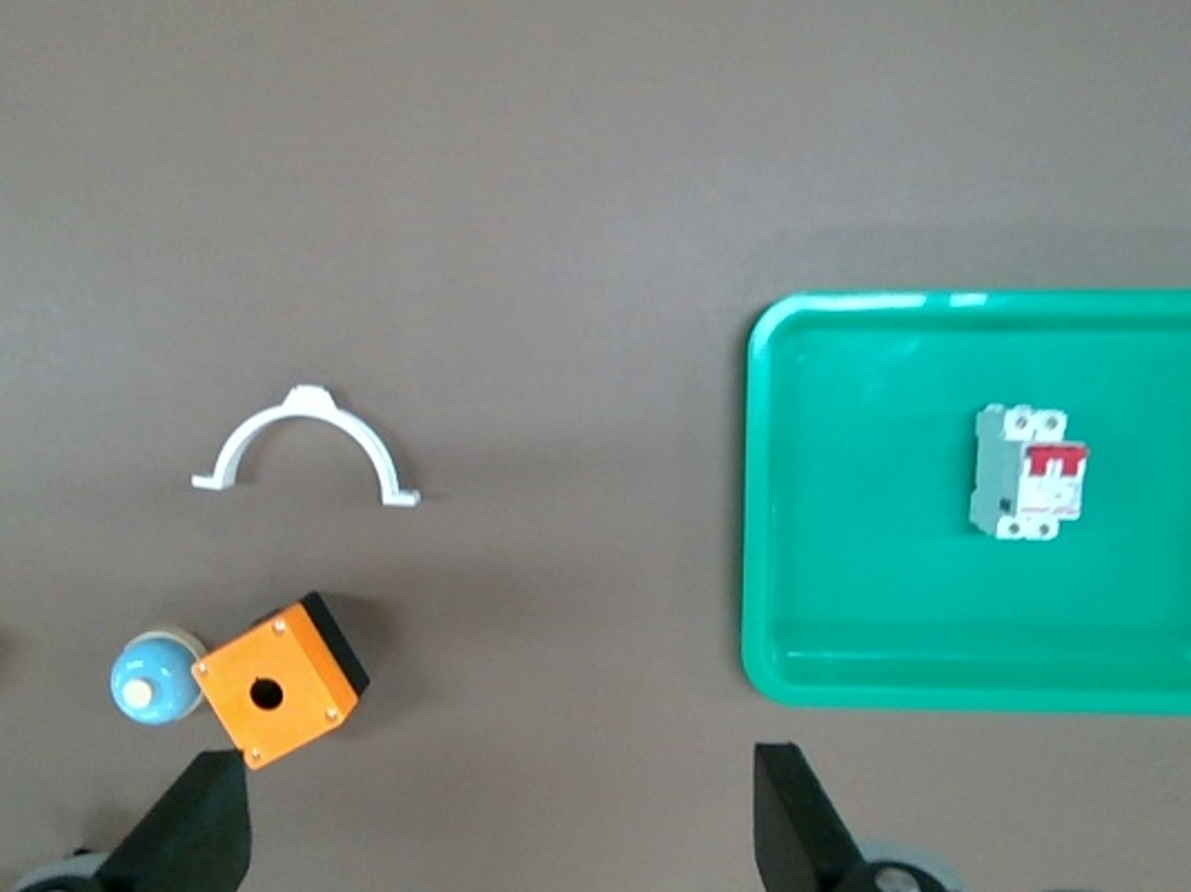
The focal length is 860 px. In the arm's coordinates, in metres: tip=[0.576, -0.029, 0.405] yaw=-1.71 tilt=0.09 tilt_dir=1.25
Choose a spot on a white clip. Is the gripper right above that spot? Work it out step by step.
White clip: at (308, 401)
Where the gripper would land: (590, 476)
Gap right in the image: about -0.184 m
Gap up in the image: about 0.052 m
Image right, in the arm's axes = (cos(yaw), sin(yaw)) = (cos(-1.71), sin(-1.71)) = (-0.139, -0.990)
Image up, in the arm's axes = (-sin(yaw), cos(yaw)) = (0.990, -0.139)
Move = gap right * image right + gap up * image up = -0.184 * (-0.139, -0.990) + 0.052 * (0.990, -0.139) = (0.077, 0.175) m
New position = tip + move = (0.576, -0.029) + (0.077, 0.175) = (0.653, 0.146) m
Distance to move = sqrt(0.077^2 + 0.175^2) = 0.191 m
Lined up (within 0.02 m)? 0.191 >= 0.02, so no
